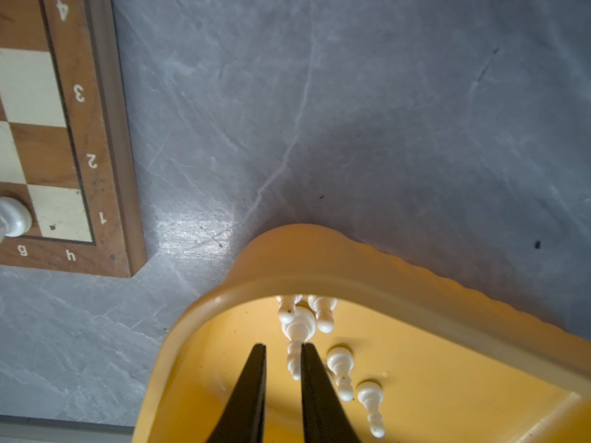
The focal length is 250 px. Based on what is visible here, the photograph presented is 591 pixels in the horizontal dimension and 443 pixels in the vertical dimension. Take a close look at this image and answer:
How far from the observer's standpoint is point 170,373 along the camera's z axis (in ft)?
0.25

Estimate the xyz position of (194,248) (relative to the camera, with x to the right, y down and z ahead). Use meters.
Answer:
(-0.057, 0.014, 0.136)

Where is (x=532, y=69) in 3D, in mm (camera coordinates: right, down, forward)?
(96, -58, 105)

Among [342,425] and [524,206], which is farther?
[524,206]

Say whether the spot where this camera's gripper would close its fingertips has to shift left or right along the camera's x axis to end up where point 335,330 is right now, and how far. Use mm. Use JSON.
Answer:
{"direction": "right", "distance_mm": 29}

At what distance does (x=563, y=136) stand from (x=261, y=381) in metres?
0.15

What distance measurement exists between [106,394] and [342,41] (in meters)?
0.26

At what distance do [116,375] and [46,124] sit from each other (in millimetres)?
162

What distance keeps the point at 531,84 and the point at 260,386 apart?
15.0 cm

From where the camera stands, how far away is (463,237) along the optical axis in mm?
132

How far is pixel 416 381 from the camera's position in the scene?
6.44 inches

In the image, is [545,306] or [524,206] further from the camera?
[545,306]

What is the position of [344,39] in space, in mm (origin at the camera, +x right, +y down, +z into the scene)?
(20, -69, 100)

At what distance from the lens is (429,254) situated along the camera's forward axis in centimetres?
13.6

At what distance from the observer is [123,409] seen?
0.614 ft

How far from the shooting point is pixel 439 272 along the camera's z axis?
5.51 inches

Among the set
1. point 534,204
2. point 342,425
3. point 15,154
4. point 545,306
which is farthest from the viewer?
point 545,306

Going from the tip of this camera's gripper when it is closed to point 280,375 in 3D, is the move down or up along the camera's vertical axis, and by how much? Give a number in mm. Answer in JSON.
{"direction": "down", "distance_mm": 46}

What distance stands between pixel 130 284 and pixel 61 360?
0.299 ft

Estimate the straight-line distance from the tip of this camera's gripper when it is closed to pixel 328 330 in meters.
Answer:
0.04

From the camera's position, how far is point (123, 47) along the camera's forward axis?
10.1 centimetres

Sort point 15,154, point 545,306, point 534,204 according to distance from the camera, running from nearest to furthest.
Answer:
1. point 15,154
2. point 534,204
3. point 545,306

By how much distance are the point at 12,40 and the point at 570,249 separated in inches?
10.29

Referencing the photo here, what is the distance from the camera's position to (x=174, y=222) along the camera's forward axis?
0.13 meters

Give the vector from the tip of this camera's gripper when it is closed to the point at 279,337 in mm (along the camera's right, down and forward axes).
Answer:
(-4, 18, 57)

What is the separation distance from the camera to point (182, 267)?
140 millimetres

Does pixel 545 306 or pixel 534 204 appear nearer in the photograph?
pixel 534 204
